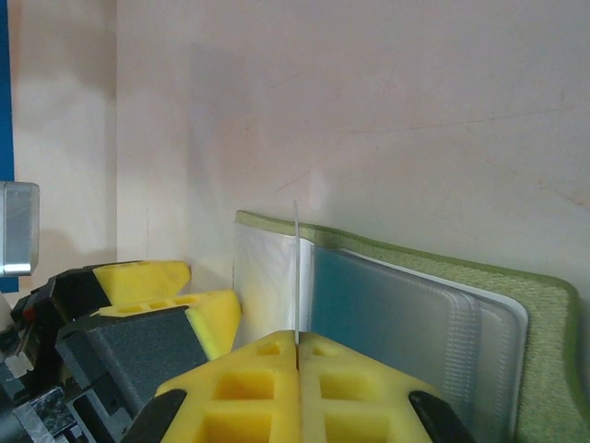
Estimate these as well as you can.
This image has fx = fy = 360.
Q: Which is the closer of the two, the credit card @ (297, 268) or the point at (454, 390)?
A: Of the credit card @ (297, 268) and the point at (454, 390), the camera is closer to the point at (454, 390).
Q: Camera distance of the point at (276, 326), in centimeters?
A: From the viewpoint of this photo, the point at (276, 326) is 16.8 cm away.
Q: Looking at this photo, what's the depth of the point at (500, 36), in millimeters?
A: Along the camera's viewing axis, the point at (500, 36) is 85 mm out.
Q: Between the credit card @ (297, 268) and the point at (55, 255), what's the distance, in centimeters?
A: Going straight from the credit card @ (297, 268) to the point at (55, 255) covers 53.9 cm.
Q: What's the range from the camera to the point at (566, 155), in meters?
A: The point at (566, 155) sits 0.074 m from the camera.
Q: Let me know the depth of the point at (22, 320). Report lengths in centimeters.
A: The distance between the lens and the point at (22, 320) is 18.7 cm.
